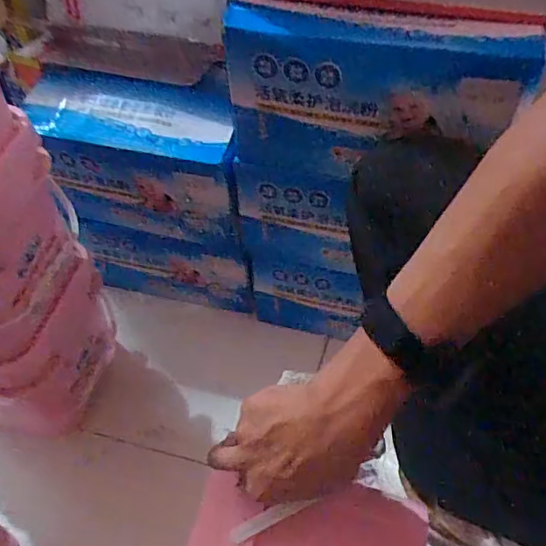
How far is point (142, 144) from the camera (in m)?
0.661
